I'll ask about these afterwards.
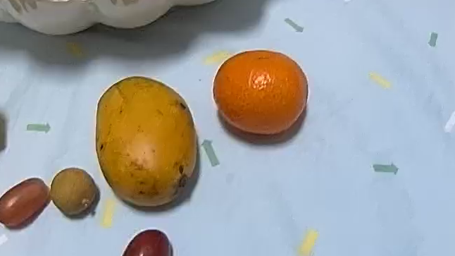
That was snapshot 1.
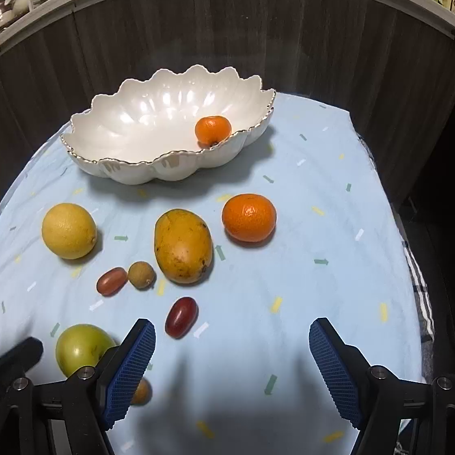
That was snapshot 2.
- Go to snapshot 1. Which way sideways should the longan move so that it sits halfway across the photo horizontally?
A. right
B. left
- A
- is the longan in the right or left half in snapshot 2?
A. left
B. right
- A
